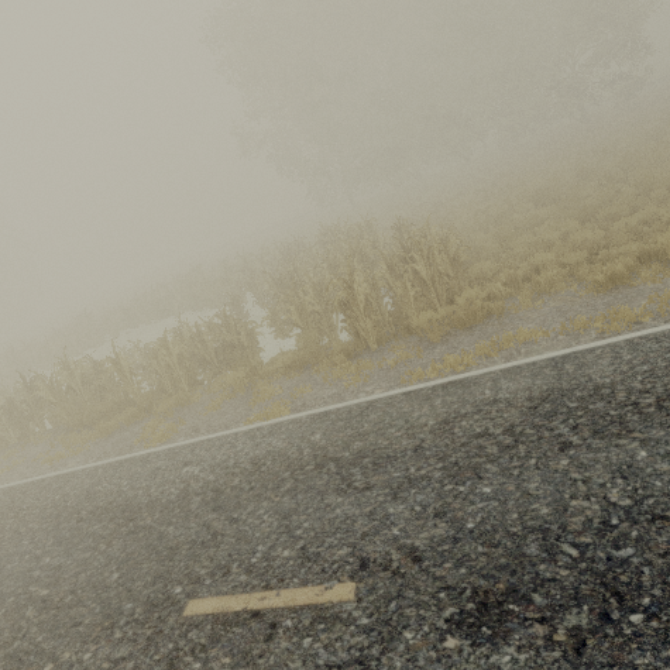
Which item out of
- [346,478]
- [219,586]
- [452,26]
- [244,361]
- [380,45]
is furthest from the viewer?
[380,45]

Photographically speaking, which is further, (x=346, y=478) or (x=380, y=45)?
(x=380, y=45)

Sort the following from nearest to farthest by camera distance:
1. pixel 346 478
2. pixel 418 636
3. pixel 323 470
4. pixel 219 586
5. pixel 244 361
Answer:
pixel 418 636, pixel 219 586, pixel 346 478, pixel 323 470, pixel 244 361

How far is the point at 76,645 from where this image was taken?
14.2 ft

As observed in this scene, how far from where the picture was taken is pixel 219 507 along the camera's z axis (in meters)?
5.70

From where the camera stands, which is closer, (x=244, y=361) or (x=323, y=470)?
(x=323, y=470)

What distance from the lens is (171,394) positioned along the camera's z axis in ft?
38.4

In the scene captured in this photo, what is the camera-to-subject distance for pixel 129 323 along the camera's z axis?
27145mm

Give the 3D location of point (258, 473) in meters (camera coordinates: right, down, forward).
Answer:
(-1.07, 1.93, 6.16)

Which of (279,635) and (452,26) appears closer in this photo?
(279,635)

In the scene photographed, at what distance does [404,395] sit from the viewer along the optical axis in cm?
686

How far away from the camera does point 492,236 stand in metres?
13.6

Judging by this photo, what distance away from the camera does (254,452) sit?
6.81 m

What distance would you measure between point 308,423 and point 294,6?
114 feet

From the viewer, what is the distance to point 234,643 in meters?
3.73

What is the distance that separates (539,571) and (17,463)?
12.2 m

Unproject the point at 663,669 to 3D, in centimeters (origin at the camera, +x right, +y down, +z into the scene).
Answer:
(191, 195, 258)

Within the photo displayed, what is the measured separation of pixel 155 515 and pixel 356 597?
3.54m

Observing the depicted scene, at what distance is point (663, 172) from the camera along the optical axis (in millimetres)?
12606

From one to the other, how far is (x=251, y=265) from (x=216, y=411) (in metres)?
13.7

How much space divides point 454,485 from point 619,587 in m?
1.67
